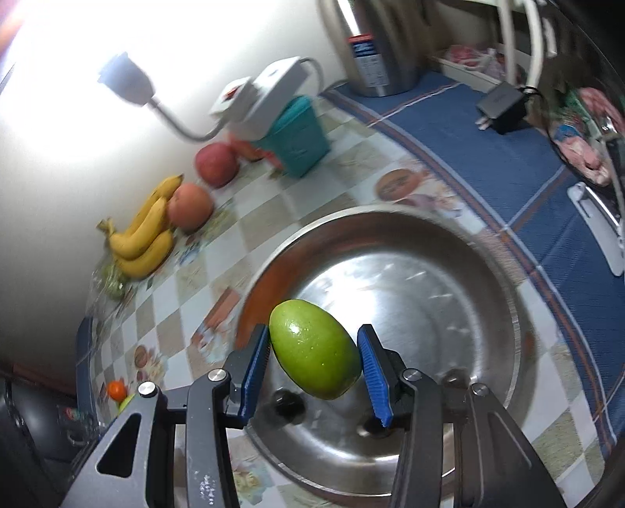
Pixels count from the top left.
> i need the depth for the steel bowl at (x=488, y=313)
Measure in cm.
Roughly 13.3 cm.
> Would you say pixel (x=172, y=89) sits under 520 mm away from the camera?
yes
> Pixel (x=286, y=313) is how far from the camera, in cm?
11.1 cm.
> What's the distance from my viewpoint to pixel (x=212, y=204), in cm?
34.0 cm or so.
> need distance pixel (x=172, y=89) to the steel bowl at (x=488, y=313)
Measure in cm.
Best guess: 50.9 cm.
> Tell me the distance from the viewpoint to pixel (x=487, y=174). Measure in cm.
18.6 cm from the camera.
